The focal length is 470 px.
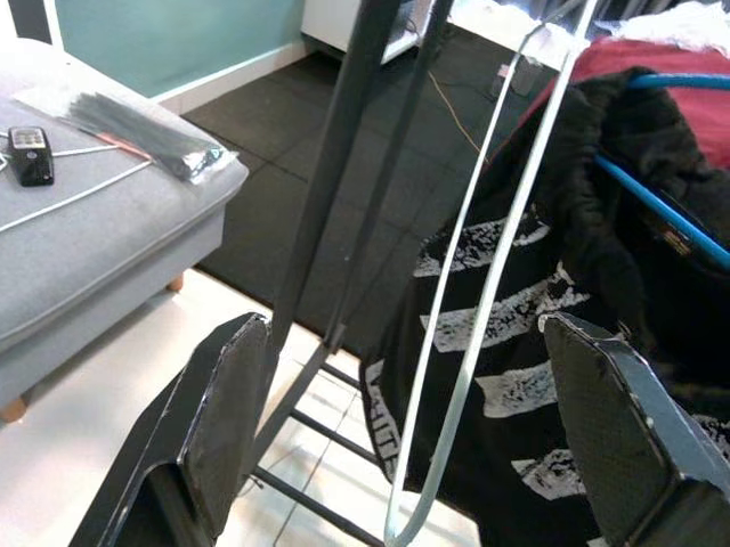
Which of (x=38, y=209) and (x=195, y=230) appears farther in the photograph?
(x=195, y=230)

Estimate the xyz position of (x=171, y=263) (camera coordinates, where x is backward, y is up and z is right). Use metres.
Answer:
(-0.792, 0.015, -0.334)

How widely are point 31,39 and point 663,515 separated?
1.152 metres

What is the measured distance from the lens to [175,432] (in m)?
0.069

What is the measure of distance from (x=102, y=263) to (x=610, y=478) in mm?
651

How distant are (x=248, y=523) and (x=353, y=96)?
2.211 feet

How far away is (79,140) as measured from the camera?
0.684 metres

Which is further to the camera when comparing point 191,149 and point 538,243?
point 191,149

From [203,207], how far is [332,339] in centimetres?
37.9

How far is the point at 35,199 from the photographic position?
591 millimetres

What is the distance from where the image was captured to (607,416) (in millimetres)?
81

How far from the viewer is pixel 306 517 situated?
76.6 cm

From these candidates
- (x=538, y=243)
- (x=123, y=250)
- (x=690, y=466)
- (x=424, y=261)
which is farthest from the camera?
(x=123, y=250)

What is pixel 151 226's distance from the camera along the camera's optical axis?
2.173 feet

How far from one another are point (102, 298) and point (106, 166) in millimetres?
191

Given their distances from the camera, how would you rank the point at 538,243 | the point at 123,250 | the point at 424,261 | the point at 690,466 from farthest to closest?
the point at 123,250 → the point at 424,261 → the point at 538,243 → the point at 690,466

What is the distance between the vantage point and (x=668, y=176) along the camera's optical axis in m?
0.269

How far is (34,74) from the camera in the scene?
756 millimetres

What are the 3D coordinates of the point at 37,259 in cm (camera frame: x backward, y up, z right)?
(-54.3, 1.6, -38.8)

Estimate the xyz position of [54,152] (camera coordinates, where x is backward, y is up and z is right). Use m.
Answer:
(-0.656, 0.172, -0.445)

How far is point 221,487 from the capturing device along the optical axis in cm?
7.5

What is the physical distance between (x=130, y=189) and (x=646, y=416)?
2.355 ft
